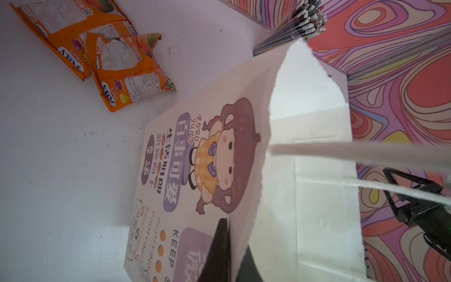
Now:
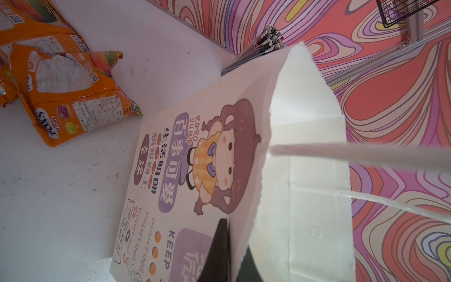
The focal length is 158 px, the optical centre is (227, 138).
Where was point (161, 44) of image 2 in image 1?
[195, 23]
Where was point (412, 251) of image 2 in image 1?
out of view
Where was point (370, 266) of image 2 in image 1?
[404, 271]
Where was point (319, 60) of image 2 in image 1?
[377, 31]
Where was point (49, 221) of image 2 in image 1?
[111, 165]
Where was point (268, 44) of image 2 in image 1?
[303, 16]
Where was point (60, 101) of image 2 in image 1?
[116, 77]
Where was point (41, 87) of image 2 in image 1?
[104, 66]
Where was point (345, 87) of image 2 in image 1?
[412, 64]
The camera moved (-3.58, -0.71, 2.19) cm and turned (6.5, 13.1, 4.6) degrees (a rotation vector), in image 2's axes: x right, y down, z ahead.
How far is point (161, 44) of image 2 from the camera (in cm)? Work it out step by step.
In image 1: (195, 23)
Lens distortion: small, but non-square pixels can throw off triangulation
Depth by eye ≈ 39.7 cm
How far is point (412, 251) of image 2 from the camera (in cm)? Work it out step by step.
In image 1: out of view, so can't triangulate
Depth by eye ≈ 54.6 cm
